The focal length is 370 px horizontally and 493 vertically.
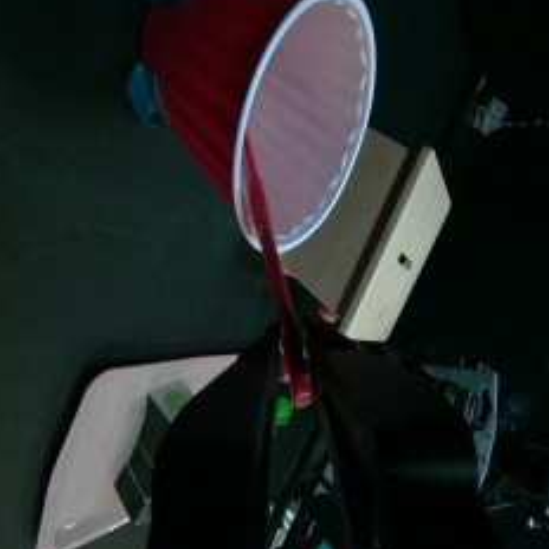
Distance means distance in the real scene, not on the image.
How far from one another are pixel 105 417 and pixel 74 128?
0.596ft

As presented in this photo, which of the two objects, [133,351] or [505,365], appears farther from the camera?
[505,365]

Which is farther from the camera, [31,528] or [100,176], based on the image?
[31,528]

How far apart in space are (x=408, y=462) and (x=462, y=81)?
0.68 m

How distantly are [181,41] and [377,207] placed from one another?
22.2 centimetres

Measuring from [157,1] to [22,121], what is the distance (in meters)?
0.09

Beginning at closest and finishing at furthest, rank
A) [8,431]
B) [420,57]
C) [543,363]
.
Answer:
[8,431]
[420,57]
[543,363]

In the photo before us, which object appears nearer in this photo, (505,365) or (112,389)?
(112,389)

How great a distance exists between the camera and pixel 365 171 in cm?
36.0

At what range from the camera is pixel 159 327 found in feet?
1.04

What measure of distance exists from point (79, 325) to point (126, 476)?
0.14 m

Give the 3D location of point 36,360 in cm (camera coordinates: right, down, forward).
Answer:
(-15.7, 4.3, 24.6)

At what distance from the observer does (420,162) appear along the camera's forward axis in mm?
325

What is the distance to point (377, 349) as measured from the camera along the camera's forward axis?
2.365 ft

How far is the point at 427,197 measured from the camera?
1.191 feet

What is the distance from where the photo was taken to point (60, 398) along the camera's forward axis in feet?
0.89

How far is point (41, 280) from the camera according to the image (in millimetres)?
227

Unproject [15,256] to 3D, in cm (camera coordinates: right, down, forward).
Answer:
(-14.6, -0.7, 21.2)

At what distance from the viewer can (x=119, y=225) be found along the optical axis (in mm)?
252

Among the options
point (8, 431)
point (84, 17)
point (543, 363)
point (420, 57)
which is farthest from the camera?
point (543, 363)

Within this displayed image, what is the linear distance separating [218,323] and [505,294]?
2.124 feet

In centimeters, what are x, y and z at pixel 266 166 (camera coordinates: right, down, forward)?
(-0.5, -5.1, 23.4)

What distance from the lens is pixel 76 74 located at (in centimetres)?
19.9
